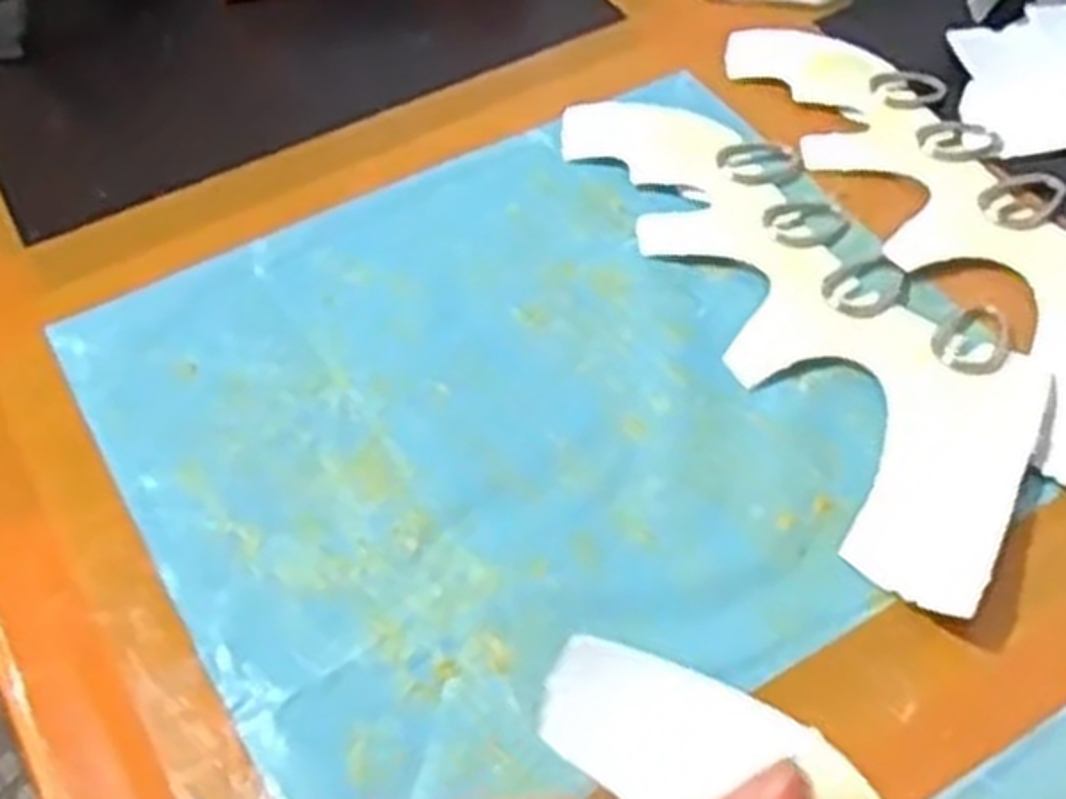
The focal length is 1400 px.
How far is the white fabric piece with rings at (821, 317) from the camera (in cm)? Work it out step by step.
Edge pixels: (561, 135), (1013, 515)
Actual size ≈ 18.5 cm
Size in pixels = √((1013 - 561)² + (515 - 135)²) = 591 px
Depth = focal length × actual size / size in pixels = 1400 × 18.5 / 591 = 43.8 cm
